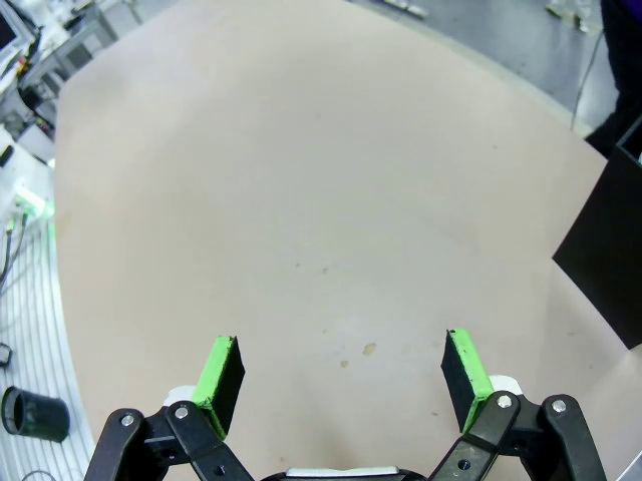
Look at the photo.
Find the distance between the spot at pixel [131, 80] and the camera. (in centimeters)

About 59.2 centimeters.

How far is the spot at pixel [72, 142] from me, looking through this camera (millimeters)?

About 550 millimeters.

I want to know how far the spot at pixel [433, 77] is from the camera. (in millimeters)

About 397 millimeters.

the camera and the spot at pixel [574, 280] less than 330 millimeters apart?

Yes.

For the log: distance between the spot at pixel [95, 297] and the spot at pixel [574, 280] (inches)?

About 19.0 inches.

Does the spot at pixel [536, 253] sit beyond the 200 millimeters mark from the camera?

Yes.

